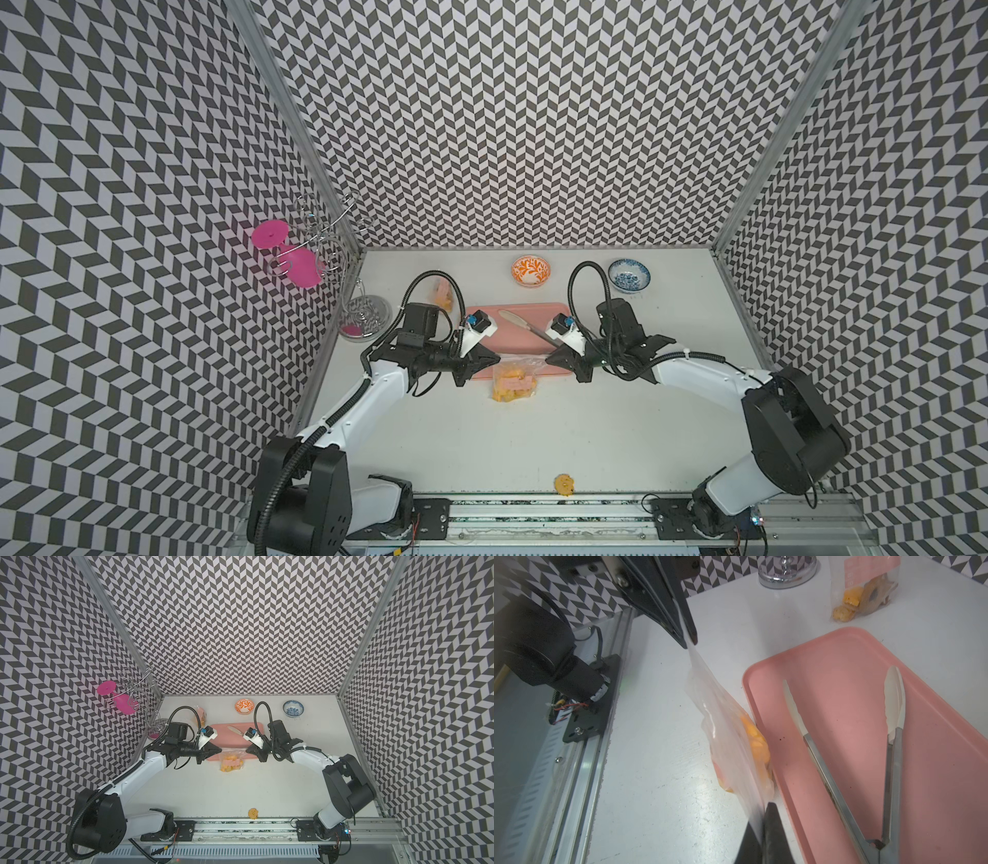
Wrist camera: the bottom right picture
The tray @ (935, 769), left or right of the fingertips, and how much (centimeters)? 19.4 right
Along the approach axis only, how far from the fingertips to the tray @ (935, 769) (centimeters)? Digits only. 8.2
